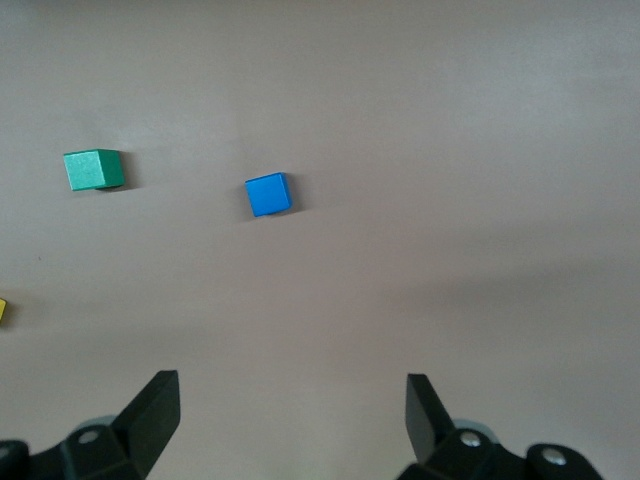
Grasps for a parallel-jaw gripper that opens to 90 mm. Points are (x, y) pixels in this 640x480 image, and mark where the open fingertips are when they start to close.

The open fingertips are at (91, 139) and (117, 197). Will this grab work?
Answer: Yes

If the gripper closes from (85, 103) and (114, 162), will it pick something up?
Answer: No

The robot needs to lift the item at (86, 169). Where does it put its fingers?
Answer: [[85, 140], [103, 200]]

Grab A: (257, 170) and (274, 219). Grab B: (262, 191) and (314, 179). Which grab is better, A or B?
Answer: A

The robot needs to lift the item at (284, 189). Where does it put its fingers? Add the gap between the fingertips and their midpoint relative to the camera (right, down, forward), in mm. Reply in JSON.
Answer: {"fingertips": [[246, 200], [297, 187]], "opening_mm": 74, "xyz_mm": [-71, -67, 542]}

